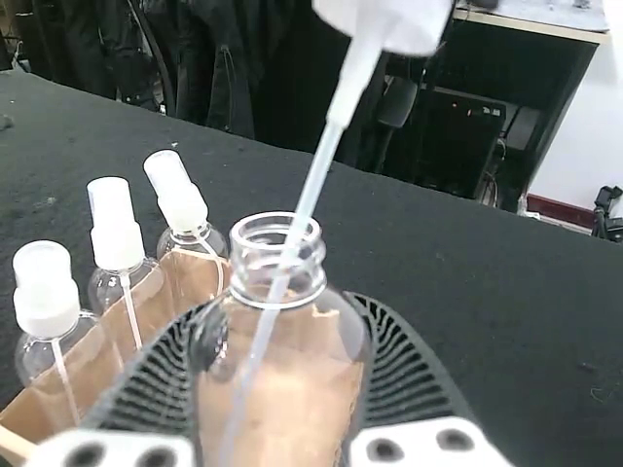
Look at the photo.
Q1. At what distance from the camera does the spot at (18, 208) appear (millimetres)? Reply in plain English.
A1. It's roughly 378 mm from the lens.

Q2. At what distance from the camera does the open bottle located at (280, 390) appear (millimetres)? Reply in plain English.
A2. It's roughly 102 mm from the lens.

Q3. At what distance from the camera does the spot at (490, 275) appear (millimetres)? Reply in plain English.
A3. It's roughly 362 mm from the lens.

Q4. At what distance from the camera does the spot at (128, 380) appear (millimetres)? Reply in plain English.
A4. It's roughly 90 mm from the lens.

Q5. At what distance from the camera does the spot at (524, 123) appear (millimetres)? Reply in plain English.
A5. It's roughly 1574 mm from the lens.

